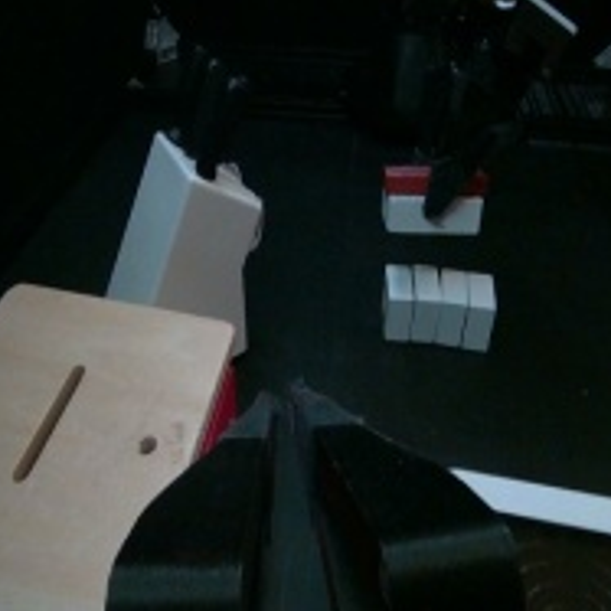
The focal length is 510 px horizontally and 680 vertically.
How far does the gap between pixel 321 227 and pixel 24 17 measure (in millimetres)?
398

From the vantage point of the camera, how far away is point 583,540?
1.084 feet

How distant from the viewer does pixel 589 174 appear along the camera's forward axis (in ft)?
2.158

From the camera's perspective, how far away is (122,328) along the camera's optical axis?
0.300m

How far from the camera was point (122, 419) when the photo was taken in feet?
0.849

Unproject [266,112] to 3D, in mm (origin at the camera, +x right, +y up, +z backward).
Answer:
(-59, 213, -764)

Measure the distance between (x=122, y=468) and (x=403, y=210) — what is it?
32.1cm

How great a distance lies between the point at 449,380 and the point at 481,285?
0.231 ft

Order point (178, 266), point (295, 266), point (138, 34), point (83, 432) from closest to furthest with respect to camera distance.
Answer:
point (83, 432)
point (178, 266)
point (295, 266)
point (138, 34)

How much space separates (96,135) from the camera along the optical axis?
717 mm

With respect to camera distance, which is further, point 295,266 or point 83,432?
point 295,266

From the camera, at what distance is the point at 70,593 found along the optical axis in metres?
0.205

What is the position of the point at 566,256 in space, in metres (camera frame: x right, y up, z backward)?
(0.274, 0.038, -0.553)

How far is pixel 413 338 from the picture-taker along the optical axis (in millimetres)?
468

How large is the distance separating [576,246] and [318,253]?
0.906 feet

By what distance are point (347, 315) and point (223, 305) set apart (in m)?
0.138

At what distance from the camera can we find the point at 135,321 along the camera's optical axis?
0.304 metres

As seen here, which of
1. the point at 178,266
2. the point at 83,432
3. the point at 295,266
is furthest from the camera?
the point at 295,266

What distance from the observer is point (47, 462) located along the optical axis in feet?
0.795

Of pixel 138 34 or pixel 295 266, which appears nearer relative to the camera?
pixel 295 266

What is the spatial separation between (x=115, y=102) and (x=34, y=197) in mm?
228

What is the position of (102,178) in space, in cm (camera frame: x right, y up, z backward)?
(-26.4, 12.5, -65.8)
